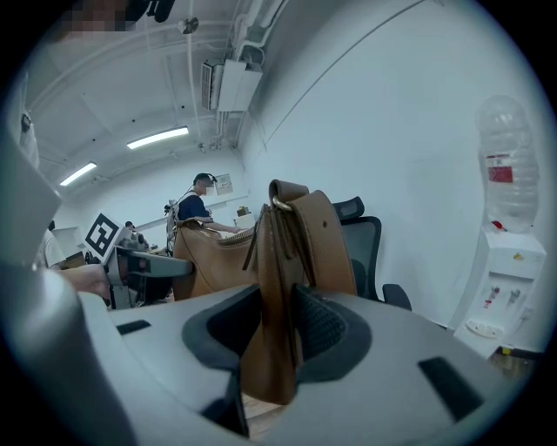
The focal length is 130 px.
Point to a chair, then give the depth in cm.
(366, 240), 73.3 cm
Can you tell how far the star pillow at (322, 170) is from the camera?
Not in the image.
